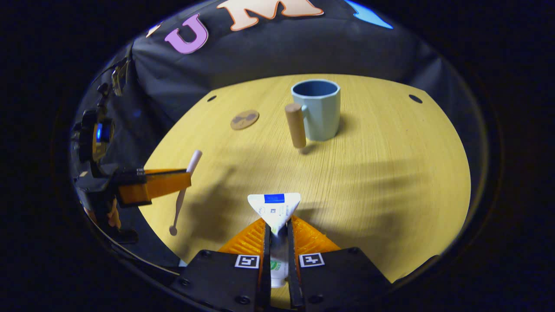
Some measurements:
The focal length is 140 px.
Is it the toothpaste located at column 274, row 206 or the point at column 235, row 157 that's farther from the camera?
The point at column 235, row 157, I'd say.
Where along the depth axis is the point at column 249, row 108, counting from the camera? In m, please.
Depth: 0.369 m.
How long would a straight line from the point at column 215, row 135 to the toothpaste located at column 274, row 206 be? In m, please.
Just about 0.287 m.
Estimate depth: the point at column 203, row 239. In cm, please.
It's 17.2 cm away.
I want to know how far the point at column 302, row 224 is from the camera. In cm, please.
The point at column 302, row 224 sits about 11.9 cm away.
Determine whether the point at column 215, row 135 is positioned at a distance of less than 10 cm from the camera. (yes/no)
no
